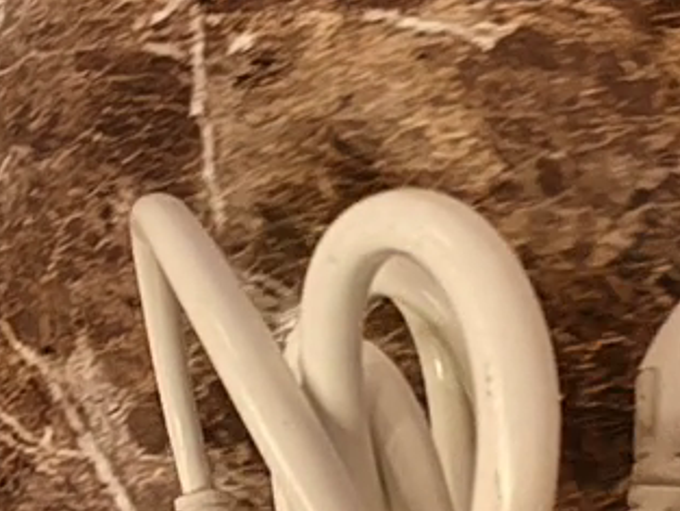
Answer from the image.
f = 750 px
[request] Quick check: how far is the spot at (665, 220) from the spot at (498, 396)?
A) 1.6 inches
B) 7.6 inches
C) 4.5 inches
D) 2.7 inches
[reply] C
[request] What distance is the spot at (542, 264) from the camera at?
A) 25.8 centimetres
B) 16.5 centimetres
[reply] B
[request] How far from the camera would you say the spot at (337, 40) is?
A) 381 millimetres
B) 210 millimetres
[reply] B
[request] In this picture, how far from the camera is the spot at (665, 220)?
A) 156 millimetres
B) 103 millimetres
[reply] A
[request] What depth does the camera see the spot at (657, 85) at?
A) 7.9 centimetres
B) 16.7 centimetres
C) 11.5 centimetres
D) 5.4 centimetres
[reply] B
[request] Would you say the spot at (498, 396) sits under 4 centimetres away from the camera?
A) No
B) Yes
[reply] A
